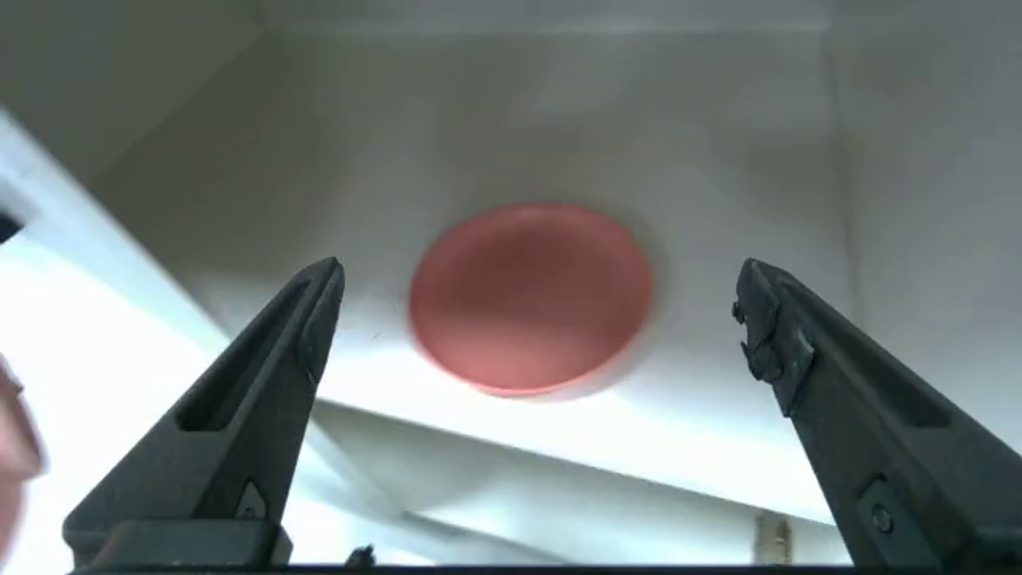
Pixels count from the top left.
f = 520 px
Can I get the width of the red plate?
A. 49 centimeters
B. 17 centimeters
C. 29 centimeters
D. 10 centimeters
B. 17 centimeters
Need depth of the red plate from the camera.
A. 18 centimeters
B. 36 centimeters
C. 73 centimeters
B. 36 centimeters
